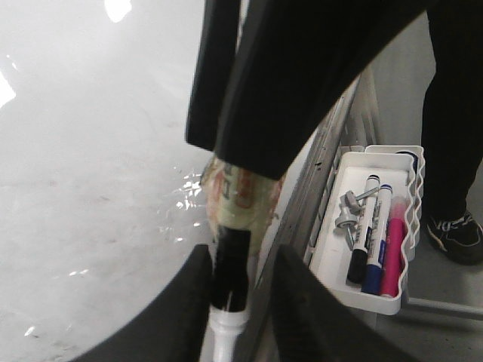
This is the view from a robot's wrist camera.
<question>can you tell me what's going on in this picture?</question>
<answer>a black gripper is holding a slim marker-like object in front of a whiteboard, with a tray of markers and someone's dark shoe off to the right.</answer>
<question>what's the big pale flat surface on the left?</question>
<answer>it looks like a whiteboard.</answer>
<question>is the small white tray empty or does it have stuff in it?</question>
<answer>it has a few things in it.</answer>
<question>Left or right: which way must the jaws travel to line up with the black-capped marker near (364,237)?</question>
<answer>I'd say right.</answer>
